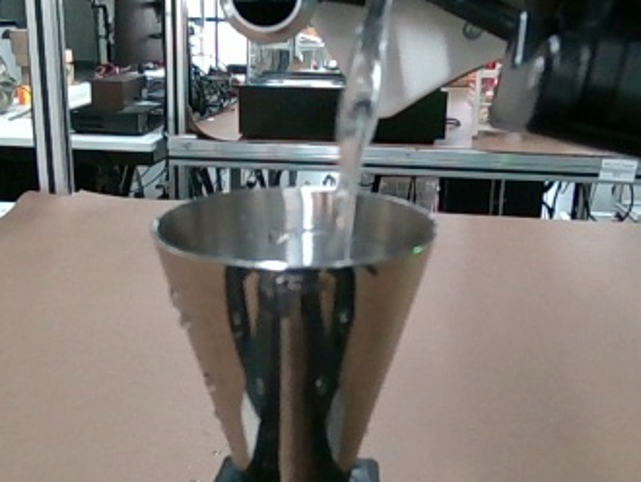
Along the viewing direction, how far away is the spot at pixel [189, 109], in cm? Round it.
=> ~176 centimetres
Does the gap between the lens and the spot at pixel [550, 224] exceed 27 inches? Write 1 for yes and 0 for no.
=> 1
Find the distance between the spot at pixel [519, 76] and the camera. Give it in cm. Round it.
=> ~19 centimetres
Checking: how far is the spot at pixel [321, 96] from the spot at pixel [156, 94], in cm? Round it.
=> ~55 centimetres
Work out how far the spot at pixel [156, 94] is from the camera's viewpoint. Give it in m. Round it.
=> ~2.03 metres
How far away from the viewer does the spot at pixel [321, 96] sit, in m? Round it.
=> ~1.71 metres
